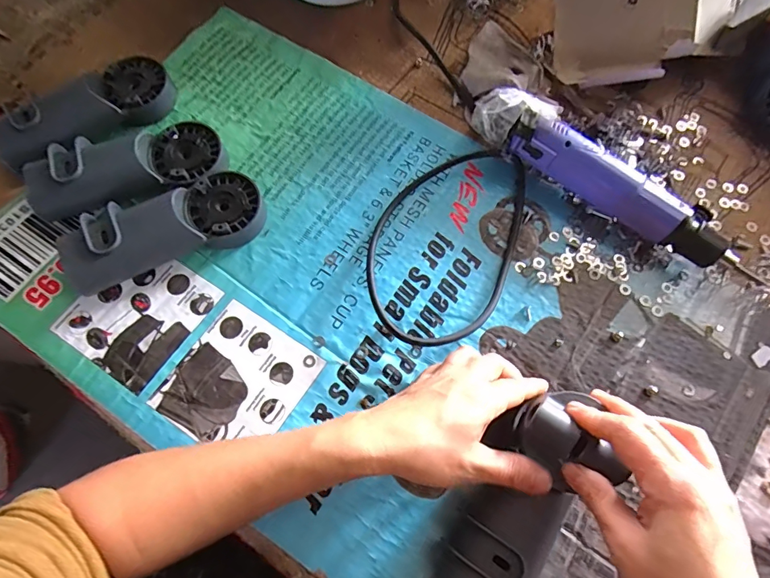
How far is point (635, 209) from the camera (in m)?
0.361
